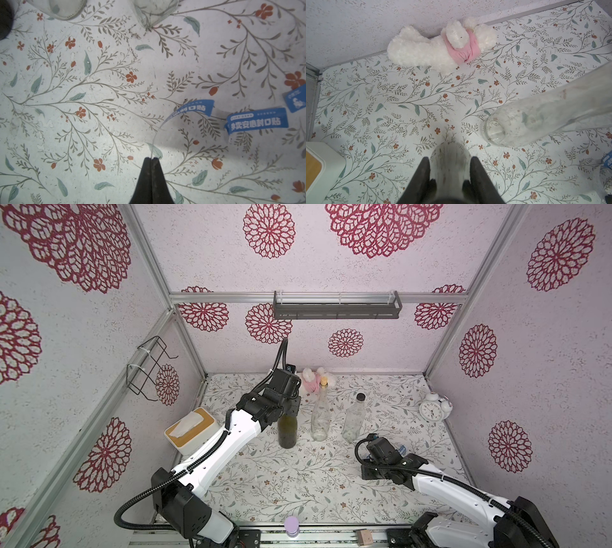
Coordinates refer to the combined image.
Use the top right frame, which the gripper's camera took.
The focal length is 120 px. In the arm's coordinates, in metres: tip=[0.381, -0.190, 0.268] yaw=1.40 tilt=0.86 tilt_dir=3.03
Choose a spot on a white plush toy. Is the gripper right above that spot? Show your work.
White plush toy: pixel (437, 48)
Where the gripper would land: (459, 151)
Error right in the picture ≈ -0.052 m
Error up in the picture ≈ 0.242 m
Picture right, in the arm's axes = (cos(yaw), sin(yaw)) = (cos(1.40), sin(1.40)) = (0.170, 0.985)
Picture up, in the arm's axes = (-sin(yaw), cos(yaw)) = (-0.985, 0.170)
Move = error right · picture right + error up · picture up = -0.052 · (0.170, 0.985) + 0.242 · (-0.985, 0.170) = (-0.247, -0.010) m
Target = tip + move = (0.381, -0.190) + (-0.247, -0.010) = (0.134, -0.200) m
Length of the move = √((-0.247)² + (-0.010)²) = 0.247 m
Lined up (within 0.02 m)? 0.247 ≥ 0.02, so no
